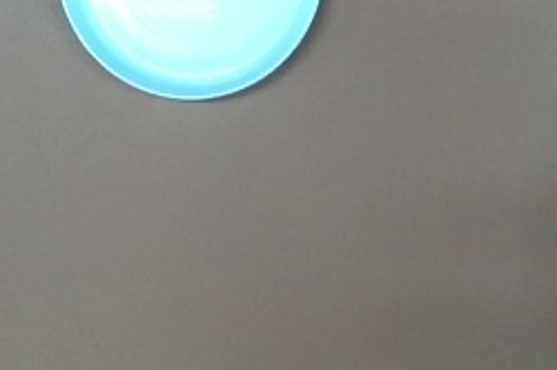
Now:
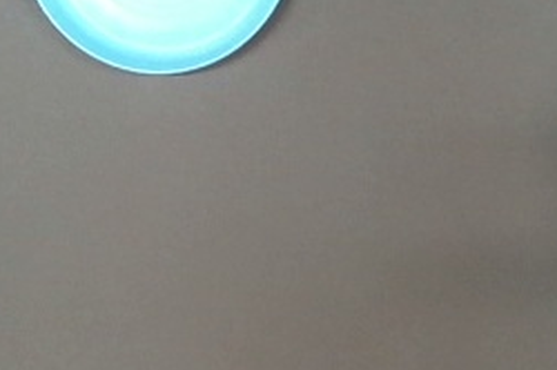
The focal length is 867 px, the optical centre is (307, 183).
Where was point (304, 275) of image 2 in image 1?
[286, 311]
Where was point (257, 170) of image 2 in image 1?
[255, 203]
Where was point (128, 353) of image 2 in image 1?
[104, 366]
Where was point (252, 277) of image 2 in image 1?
[236, 306]
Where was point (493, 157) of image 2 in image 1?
[484, 219]
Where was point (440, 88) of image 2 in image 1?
[441, 146]
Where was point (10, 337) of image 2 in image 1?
out of view
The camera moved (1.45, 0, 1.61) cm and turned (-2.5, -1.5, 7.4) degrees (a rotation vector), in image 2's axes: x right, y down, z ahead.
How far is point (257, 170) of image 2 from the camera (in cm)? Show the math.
Match in image 1: (255, 203)
Lens distortion: small
With the camera's turn undone = (255, 203) rotated by (2.5, 1.5, -7.4) degrees = (278, 170)
Disparity in x = 278 - 257 = 21 px
Pixels from centre = 278 - 307 = -29 px
Depth = (focal length * move right - pixels from centre * move ahead) / disparity = (867 * 1.45 - (-29) * 1.61) / 21 = (1257.15 - (-46.69)) / 21 = 1303.84 / 21 = 62.1 cm
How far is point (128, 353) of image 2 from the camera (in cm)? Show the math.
Match in image 1: (104, 366)
Lens distortion: small
With the camera's turn undone = (104, 366) rotated by (2.5, 1.5, -7.4) degrees = (152, 349)
Disparity in x = 152 - 128 = 24 px
Pixels from centre = 152 - 307 = -155 px
Depth = (focal length * move right - pixels from centre * move ahead) / disparity = (867 * 1.45 - (-155) * 1.61) / 24 = (1257.15 - (-249.55)) / 24 = 1506.7 / 24 = 62.8 cm
